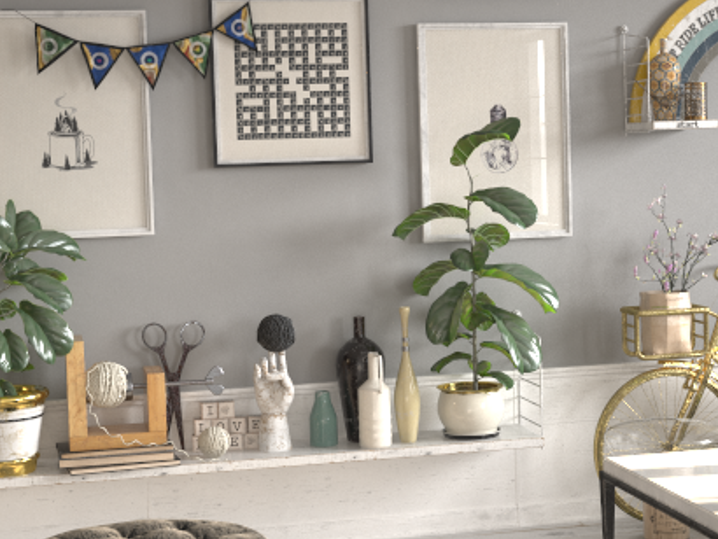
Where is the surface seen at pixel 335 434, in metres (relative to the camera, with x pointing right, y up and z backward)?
(-0.08, -0.59, -5.52)

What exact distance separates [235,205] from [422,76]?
2.73ft

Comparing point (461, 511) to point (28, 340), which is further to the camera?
point (461, 511)

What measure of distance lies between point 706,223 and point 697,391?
67 centimetres

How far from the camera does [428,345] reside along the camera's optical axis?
5.75 m

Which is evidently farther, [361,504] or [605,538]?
[361,504]

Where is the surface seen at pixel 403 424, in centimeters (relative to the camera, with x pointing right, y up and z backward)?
(16, -55, -551)

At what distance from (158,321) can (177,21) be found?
106cm

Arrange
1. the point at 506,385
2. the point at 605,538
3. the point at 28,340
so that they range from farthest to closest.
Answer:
1. the point at 506,385
2. the point at 28,340
3. the point at 605,538

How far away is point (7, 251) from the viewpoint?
4.95 meters

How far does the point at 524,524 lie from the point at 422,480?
0.43m

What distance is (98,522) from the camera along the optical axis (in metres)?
5.55

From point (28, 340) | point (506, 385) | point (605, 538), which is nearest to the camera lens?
point (605, 538)

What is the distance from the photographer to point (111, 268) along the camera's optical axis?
550cm

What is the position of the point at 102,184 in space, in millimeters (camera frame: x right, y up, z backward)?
(-895, 298, -5450)

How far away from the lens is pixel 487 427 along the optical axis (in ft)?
18.2

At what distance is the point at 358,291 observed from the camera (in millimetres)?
5687

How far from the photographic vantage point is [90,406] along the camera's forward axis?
5243 millimetres

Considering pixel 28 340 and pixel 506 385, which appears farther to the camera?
pixel 506 385

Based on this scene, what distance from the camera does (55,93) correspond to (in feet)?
17.7

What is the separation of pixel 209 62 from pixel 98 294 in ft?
2.99

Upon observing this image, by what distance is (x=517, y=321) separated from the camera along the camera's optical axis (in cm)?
551

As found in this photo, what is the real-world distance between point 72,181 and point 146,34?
57cm
